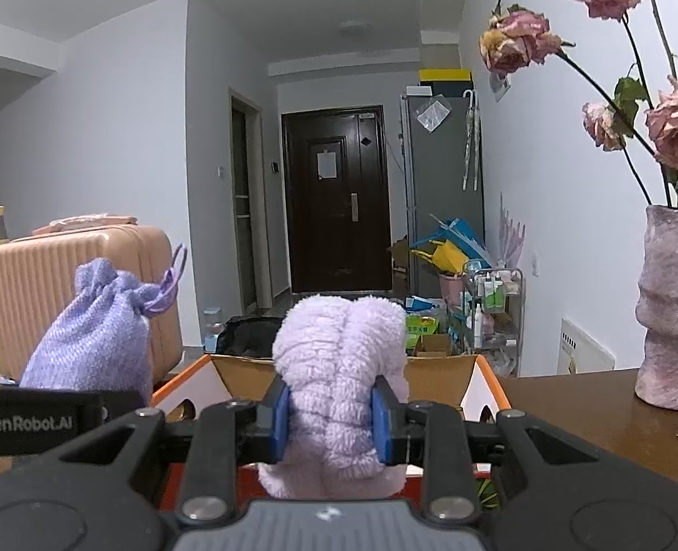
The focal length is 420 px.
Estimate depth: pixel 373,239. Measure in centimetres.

Around 473.7cm

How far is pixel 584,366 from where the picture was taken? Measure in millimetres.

Around 1097mm

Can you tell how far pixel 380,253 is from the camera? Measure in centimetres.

Around 475.3cm

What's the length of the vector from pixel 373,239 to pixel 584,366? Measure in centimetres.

Around 372.0cm

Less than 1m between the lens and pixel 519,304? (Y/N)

N

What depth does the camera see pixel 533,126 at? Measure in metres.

Around 1.550m

